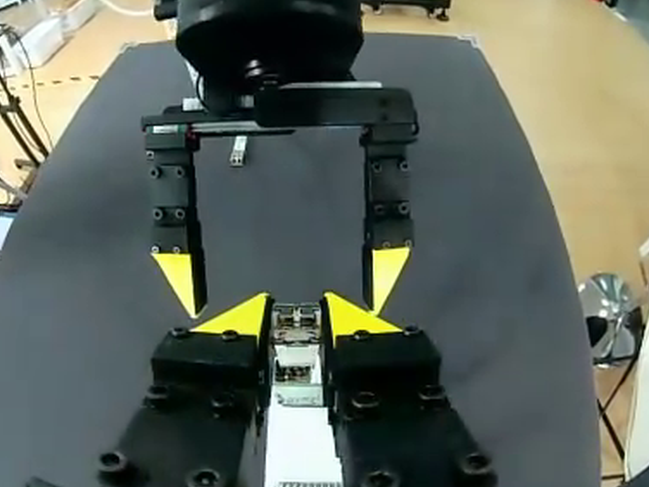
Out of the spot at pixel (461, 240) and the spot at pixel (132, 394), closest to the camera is the spot at pixel (132, 394).
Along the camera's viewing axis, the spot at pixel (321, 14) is 9.5cm out.
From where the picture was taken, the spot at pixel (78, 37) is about 215.8cm away.
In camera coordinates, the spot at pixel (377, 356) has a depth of 8.4cm.
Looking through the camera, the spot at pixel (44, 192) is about 39.0cm away.
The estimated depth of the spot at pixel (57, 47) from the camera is 208.7cm.
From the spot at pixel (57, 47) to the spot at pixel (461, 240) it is 329.6cm.
